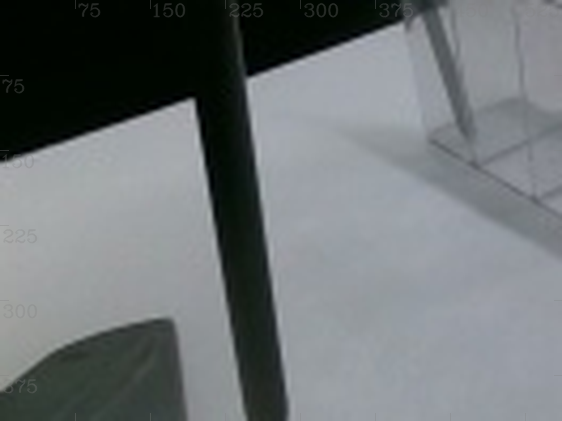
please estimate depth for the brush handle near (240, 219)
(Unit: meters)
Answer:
0.142 m
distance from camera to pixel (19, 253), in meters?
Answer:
0.417 m
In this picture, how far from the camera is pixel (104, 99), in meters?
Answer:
0.821 m
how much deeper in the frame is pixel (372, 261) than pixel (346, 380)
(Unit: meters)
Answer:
0.055 m
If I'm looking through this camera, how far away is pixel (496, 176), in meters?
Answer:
0.364 m
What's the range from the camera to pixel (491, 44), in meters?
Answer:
0.328 m
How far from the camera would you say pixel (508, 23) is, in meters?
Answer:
0.313 m
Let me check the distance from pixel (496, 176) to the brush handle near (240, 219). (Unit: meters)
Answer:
0.241 m
